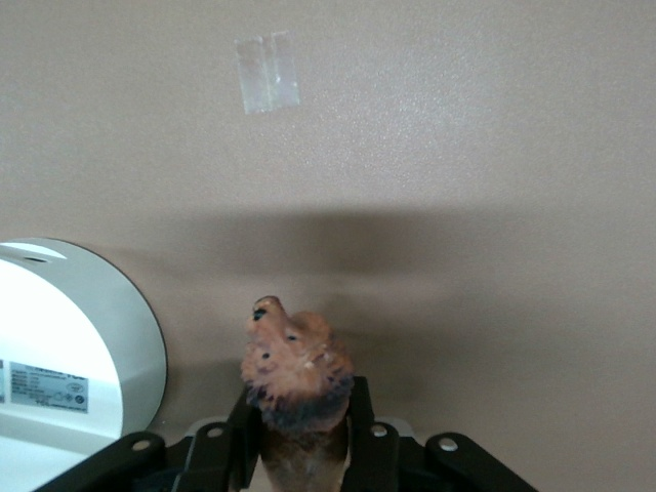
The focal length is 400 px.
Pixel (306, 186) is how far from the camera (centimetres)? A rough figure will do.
17 centimetres.

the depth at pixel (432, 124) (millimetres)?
162 millimetres.

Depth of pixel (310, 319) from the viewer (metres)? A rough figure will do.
0.14 metres.

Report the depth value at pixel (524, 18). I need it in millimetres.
153 millimetres.

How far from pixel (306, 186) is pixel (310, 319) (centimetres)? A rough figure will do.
6 centimetres.

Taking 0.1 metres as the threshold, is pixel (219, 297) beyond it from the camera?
Yes.

